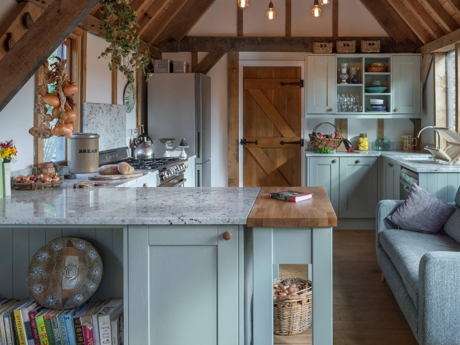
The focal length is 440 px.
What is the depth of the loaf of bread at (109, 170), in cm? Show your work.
Endpoints: (97, 170), (117, 169)
Physical span ≈ 17.2 cm
Span in the image = sqrt((117 - 97)^2 + (170 - 169)^2) = 20 px
Distance = focal length * physical span / span in the image = 440 * 17.2 / 20 = 378.4 cm
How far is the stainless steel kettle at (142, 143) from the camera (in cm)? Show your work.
Endpoints: (141, 124), (144, 159)
Physical span ≈ 38.3 cm
Span in the image = sqrt((144 - 141)^2 + (159 - 124)^2) = 35 px
Distance = focal length * physical span / span in the image = 440 * 38.3 / 35 = 481.5 cm
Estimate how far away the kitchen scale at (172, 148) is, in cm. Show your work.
Endpoints: (159, 141), (186, 141)
Physical span ≈ 34.3 cm
Span in the image = 186 - 159 = 27 px
Distance = focal length * physical span / span in the image = 440 * 34.3 / 27 = 559.0 cm
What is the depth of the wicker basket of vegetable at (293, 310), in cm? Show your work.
Endpoints: (293, 277), (292, 335)
Physical span ≈ 35.8 cm
Span in the image = sqrt((293 - 292)^2 + (335 - 277)^2) = 58 px
Distance = focal length * physical span / span in the image = 440 * 35.8 / 58 = 271.6 cm
